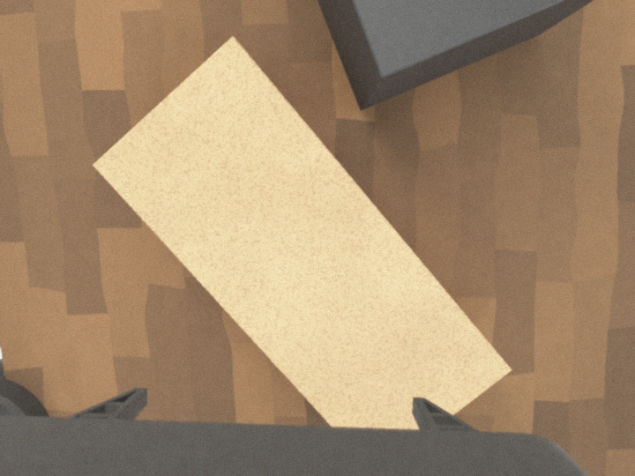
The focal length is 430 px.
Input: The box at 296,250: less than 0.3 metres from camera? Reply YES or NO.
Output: YES
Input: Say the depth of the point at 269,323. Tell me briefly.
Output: It's about 0.244 metres away.
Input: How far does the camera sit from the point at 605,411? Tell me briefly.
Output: The camera is 0.319 metres from the point at 605,411.
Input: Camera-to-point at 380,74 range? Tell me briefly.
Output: Somewhere near 0.194 metres.
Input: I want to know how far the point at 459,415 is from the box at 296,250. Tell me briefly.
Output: The distance is about 0.189 metres.
